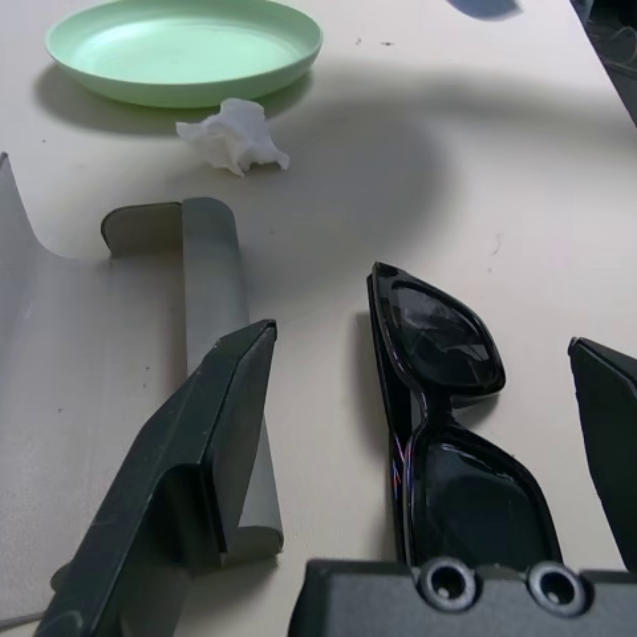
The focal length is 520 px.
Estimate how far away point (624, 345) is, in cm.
22.4
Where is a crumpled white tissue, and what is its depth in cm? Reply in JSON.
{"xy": [234, 137], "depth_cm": 28.2}
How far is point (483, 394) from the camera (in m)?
0.190
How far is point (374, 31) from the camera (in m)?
0.476
